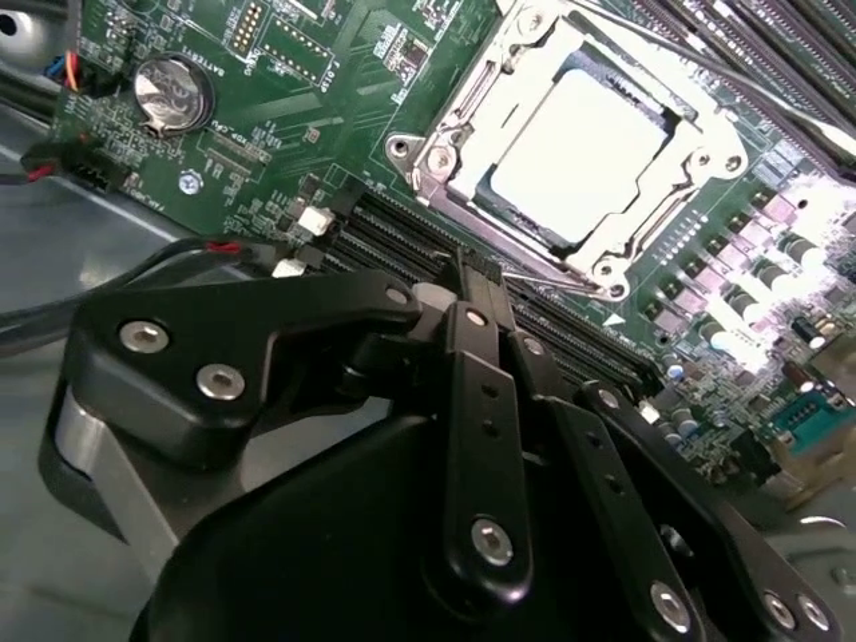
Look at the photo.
**Confirm or deny: the round coin battery seen at (175, 92) is wider than 1 centimetre.
Options: No | Yes**
Yes

**Checking: how far is the round coin battery seen at (175, 92) from the cpu cover seen at (669, 167)?
Options: 15.0 centimetres | 7.3 centimetres**
15.0 centimetres

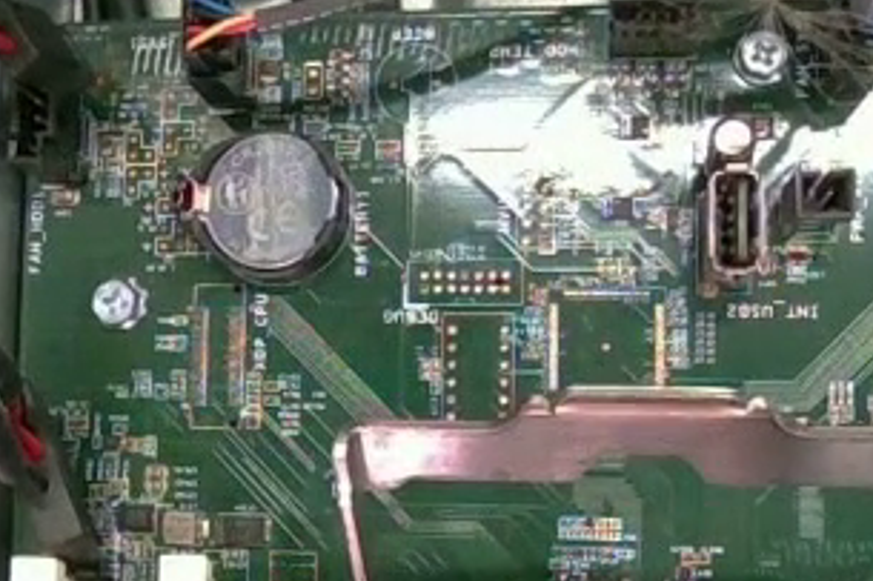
**Confirm or deny: the coin battery seen at (264, 201) is wider than 5 centimetres.
Options: No | Yes**
No

